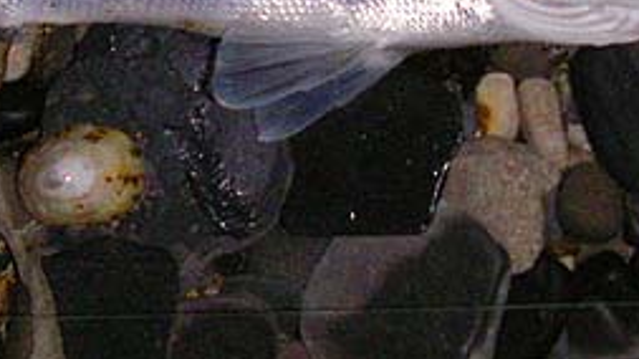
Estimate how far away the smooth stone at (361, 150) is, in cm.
70.1
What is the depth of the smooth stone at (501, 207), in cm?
70.1
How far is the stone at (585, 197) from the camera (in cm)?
69.2
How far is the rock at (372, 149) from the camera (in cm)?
70.1
